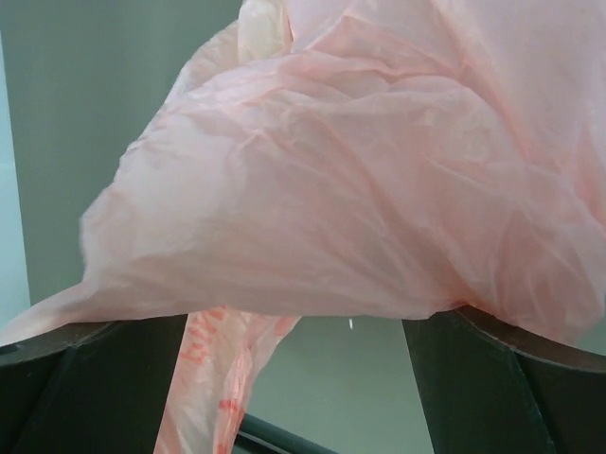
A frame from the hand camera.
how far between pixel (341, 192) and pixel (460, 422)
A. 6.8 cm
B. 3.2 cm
A
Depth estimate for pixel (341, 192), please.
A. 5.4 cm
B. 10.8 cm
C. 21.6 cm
B
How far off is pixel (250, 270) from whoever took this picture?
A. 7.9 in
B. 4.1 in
B
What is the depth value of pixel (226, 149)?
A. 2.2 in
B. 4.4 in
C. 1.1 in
B
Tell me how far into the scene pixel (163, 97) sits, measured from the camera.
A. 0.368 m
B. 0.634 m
A
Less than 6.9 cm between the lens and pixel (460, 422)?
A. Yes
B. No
B
